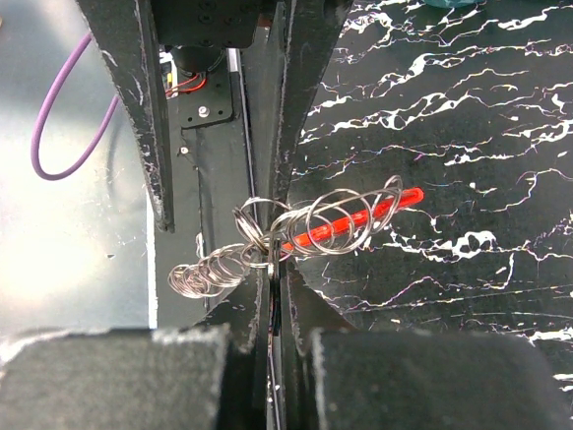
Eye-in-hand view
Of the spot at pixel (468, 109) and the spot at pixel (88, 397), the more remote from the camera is the spot at pixel (468, 109).
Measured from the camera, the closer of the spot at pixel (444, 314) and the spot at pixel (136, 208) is the spot at pixel (444, 314).
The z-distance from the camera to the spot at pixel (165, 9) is 13.3 cm.
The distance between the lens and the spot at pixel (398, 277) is 39.4 cm.
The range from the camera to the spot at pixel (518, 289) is 37.2 cm.
